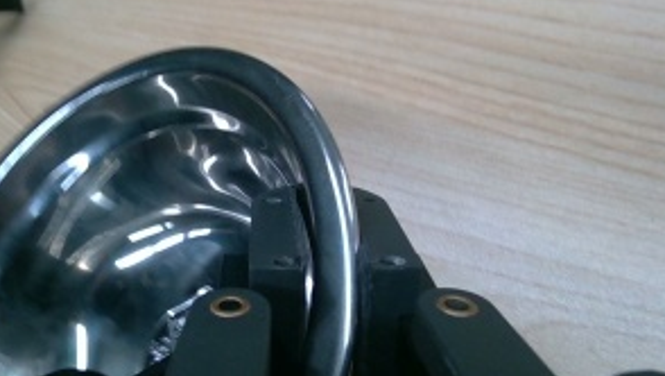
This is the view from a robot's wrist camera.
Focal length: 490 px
Q1. depth of the surface at (78, 220)
Report lengths in mm. Number only.
A1. 166

Q2. Given the surface at (329, 19) and the surface at (541, 243), return the one farther from the camera.
A2. surface at (329, 19)

Q3. How far back from the lens is the surface at (385, 64) (mm)? Number only.
A3. 167

Q4. How far are the surface at (286, 41) and the surface at (78, 220) from each other (mm)? Number only.
A4. 103

